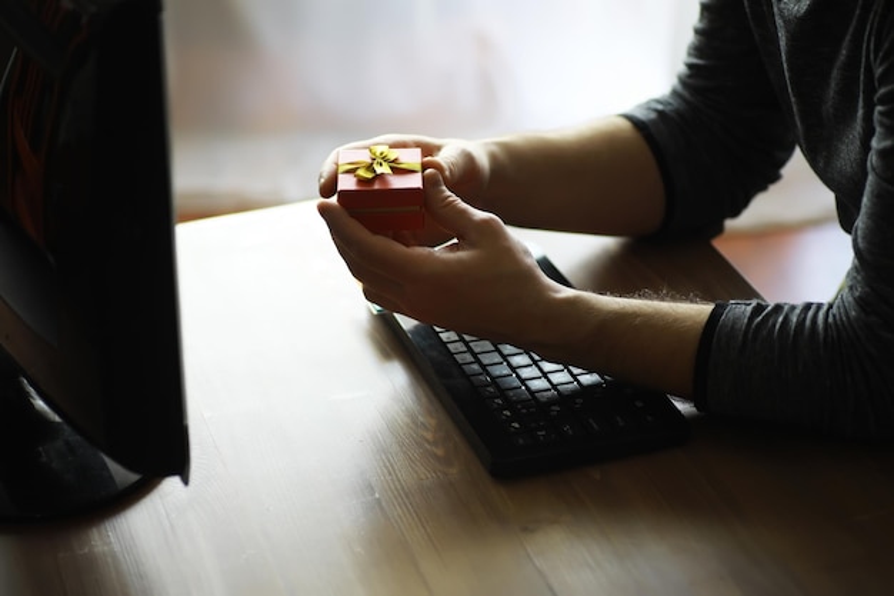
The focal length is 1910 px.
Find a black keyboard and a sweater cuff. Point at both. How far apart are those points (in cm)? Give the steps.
Black keyboard: at (539, 403), depth: about 149.5 cm
Sweater cuff: at (706, 358), depth: about 150.8 cm
Offset across the image: about 13.7 cm
Depth offset = 150.8 - 149.5 = 1.3 cm
Distance = sqrt(offset across the image^2 + depth offset^2) = sqrt(13.7^2 + 1.3^2) = 13.8 cm
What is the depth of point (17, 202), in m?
1.29
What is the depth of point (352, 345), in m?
1.58
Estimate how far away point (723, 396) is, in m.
1.50
